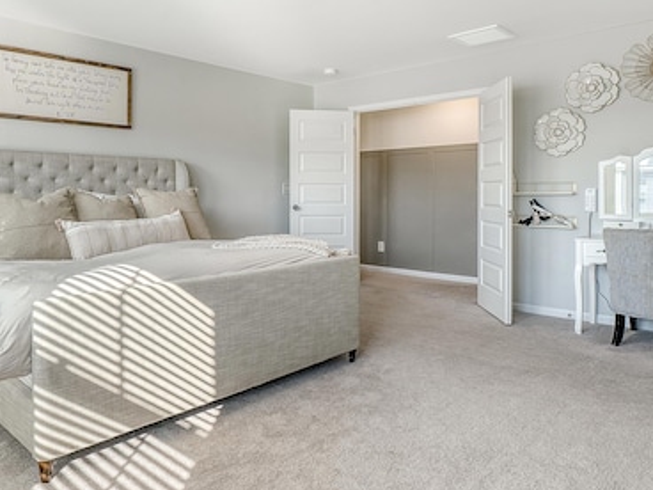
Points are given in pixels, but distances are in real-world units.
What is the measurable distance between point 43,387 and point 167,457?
0.57m

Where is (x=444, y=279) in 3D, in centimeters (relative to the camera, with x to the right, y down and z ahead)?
(142, 40, 636)

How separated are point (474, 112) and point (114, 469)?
550 cm

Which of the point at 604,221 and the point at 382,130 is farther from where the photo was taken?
the point at 382,130

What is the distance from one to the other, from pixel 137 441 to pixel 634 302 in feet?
10.4

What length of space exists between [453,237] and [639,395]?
3.56 metres

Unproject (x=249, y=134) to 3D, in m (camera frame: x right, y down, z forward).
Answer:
(-0.81, -1.16, 5.05)

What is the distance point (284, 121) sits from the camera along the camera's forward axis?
542 cm

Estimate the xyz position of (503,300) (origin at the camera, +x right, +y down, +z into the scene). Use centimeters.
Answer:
(140, 43, 423)

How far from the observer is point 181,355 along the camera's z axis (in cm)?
223

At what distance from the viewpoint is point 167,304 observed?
2150 millimetres

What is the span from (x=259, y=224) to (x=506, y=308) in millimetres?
2494

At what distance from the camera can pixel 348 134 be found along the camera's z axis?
545 centimetres

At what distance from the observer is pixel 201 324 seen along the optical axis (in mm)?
2294

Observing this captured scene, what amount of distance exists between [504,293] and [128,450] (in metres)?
3.10

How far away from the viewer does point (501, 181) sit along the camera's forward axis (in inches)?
165

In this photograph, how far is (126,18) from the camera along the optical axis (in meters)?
3.35

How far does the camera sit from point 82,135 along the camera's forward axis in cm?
374

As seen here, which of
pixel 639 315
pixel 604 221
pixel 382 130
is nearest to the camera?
pixel 639 315

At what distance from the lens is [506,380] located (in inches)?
117

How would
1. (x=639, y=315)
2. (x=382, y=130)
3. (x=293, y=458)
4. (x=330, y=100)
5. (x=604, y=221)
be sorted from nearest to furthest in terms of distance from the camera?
(x=293, y=458) < (x=639, y=315) < (x=604, y=221) < (x=330, y=100) < (x=382, y=130)

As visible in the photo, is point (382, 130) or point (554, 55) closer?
point (554, 55)
